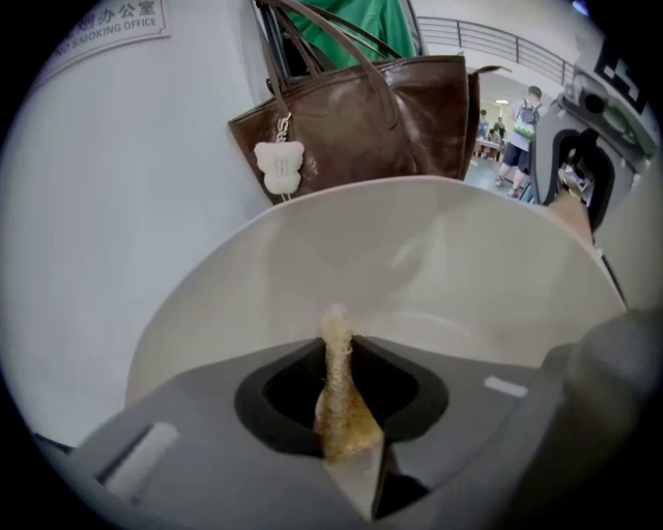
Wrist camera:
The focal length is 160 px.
What's the camera depth reading for the white charm at (280, 166) in cm? 18.3
Give the depth of the spot at pixel (396, 189) relative to the camera. (in cm) 9.9
Give an estimate of the distance between the spot at pixel (396, 189) and the white charm at (280, 166). (in cm) 16.3
Estimate depth: the spot at pixel (465, 318). (in cm) 9.9
depth from camera for the spot at pixel (254, 260)
(in cm) 10.2
Distance from the spot at pixel (401, 293) to the spot at pixel (254, 260) in cm? 11.5
What is the depth value of the spot at pixel (401, 293) in cm? 12.0
